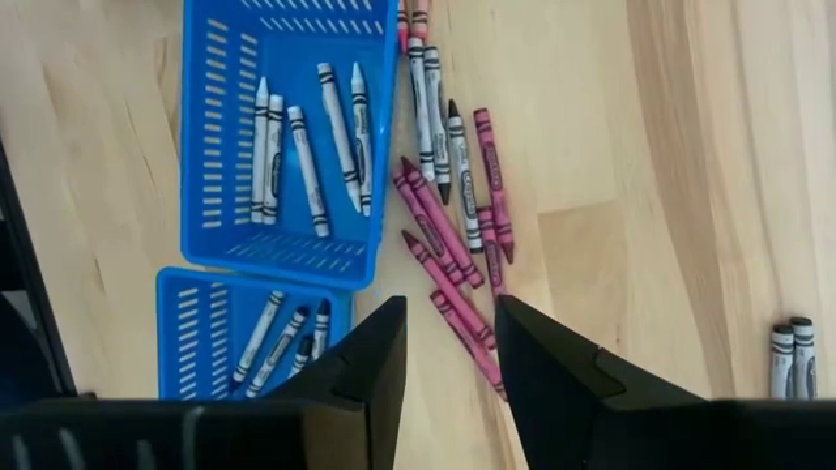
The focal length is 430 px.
Lining my fingers up with the magenta crayon near (480, 115) takes a sideways move of 3 cm to the right.
In the camera picture, the vertical way to aim at the magenta crayon near (480, 115) is up.
In the tool frame, the blue basket near (251, 38) is offset from the fingertips by 11 cm to the left, 8 cm up and 19 cm forward.
In the pointing direction, the distance still to close between the jaws and the pink crayon near (416, 180) is 16 cm.
